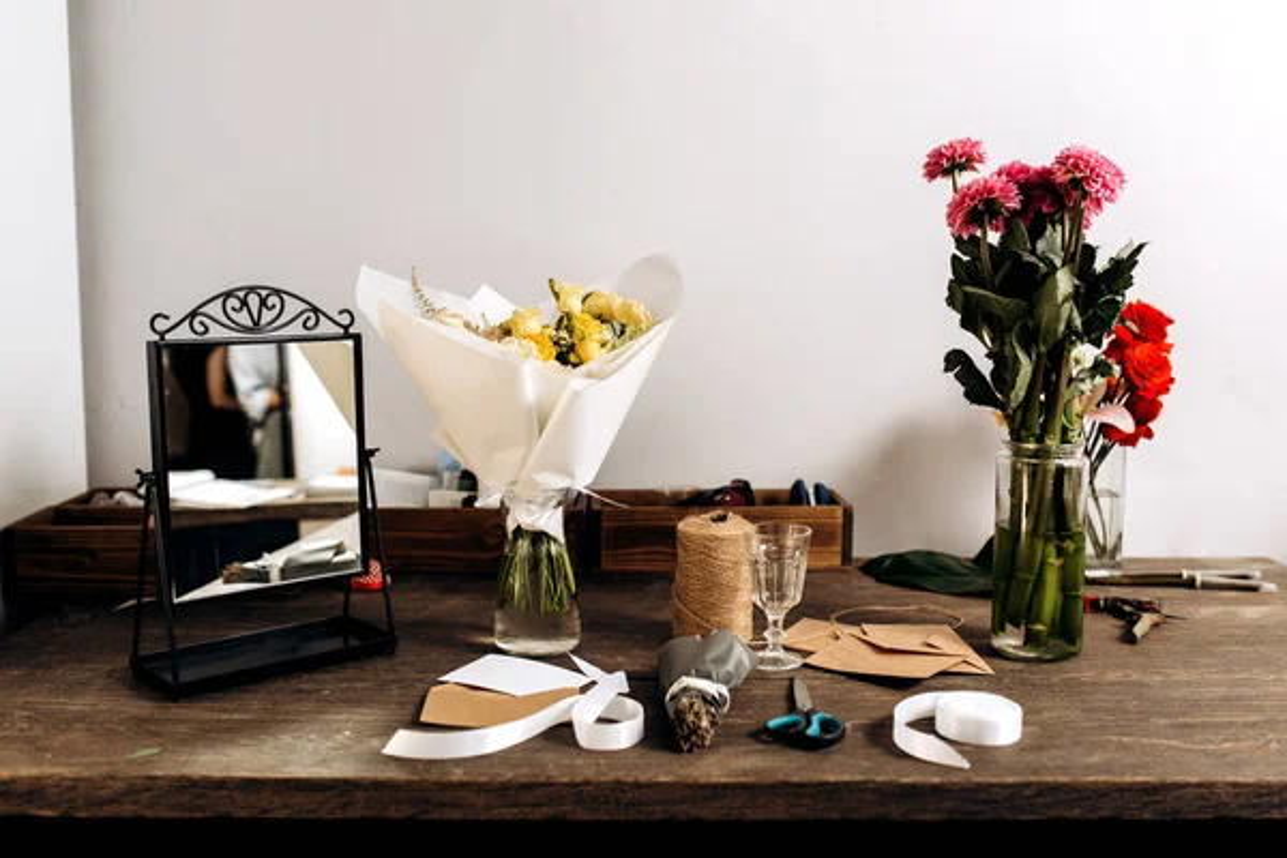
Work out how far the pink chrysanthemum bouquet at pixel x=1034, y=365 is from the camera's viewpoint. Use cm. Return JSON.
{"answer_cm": 182.4}
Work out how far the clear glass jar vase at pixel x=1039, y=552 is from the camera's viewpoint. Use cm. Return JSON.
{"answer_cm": 183.6}
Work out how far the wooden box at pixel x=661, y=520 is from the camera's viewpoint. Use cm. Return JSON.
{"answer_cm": 212.1}
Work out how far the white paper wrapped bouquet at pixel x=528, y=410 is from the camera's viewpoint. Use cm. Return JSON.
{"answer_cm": 180.3}
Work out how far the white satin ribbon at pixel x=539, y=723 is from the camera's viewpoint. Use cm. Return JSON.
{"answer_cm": 165.5}
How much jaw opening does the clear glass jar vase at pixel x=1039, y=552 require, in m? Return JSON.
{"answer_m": 0.088}
